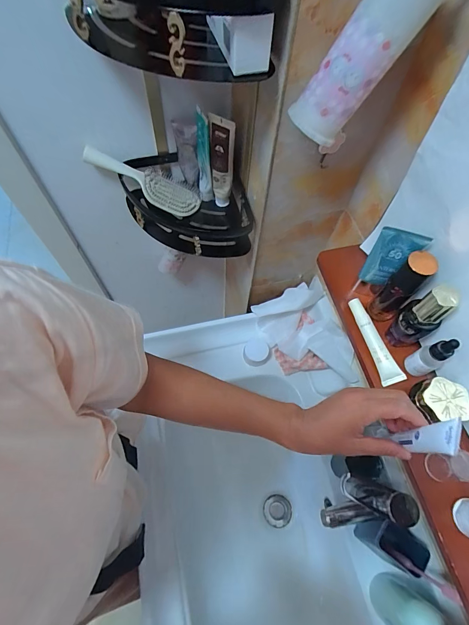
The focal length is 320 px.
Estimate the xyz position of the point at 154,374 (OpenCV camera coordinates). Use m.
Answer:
(-0.104, 0.080, 0.419)

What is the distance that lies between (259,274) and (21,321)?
520 millimetres

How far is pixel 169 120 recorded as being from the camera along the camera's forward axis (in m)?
0.55

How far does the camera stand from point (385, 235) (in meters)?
0.38

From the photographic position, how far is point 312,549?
65.2 centimetres

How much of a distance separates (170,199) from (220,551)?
716 mm

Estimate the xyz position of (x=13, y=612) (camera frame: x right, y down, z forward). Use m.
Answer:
(-0.150, 0.203, 0.219)

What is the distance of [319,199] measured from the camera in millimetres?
530

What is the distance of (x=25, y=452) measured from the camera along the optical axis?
0.23 metres

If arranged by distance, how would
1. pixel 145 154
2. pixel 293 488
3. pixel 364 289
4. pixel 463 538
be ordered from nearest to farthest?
1. pixel 463 538
2. pixel 364 289
3. pixel 145 154
4. pixel 293 488

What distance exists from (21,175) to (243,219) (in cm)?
41.2

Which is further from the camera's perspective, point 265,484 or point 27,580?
point 265,484

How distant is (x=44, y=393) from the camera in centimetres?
24.1

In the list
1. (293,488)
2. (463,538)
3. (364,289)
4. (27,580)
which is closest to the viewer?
(27,580)

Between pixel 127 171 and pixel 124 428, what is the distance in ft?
1.46

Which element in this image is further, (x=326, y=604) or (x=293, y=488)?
(x=293, y=488)

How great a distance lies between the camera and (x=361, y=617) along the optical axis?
0.57 meters

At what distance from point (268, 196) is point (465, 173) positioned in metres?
0.26

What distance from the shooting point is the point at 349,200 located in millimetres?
547

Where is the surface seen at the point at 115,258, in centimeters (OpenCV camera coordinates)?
(-31.2, -14.0, 84.1)

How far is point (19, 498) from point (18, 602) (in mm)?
74

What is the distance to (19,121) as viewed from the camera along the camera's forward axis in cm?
49.5

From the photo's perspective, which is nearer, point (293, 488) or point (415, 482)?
point (415, 482)
